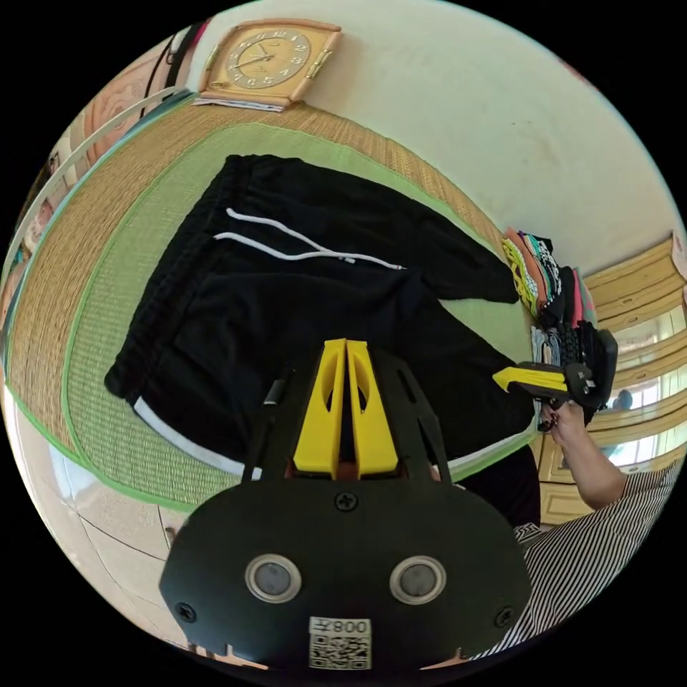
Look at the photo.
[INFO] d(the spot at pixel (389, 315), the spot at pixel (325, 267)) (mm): 121
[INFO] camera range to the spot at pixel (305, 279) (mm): 255
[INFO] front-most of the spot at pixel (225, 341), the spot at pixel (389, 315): spot at pixel (225, 341)
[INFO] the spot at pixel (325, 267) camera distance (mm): 279
